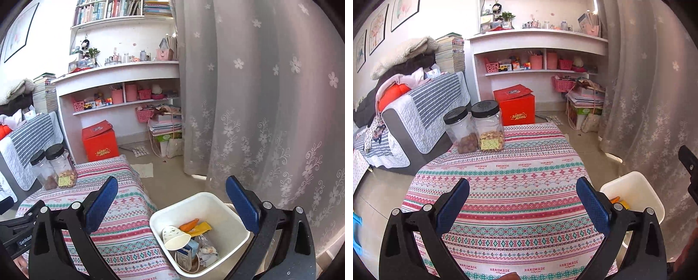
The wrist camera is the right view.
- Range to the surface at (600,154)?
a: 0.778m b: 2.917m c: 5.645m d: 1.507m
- a
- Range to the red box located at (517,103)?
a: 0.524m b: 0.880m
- b
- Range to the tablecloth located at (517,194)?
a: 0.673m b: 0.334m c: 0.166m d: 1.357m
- b
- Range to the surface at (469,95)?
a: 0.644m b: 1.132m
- b
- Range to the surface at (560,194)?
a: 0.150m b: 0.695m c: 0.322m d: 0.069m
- c
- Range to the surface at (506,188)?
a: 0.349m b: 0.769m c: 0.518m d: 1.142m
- a
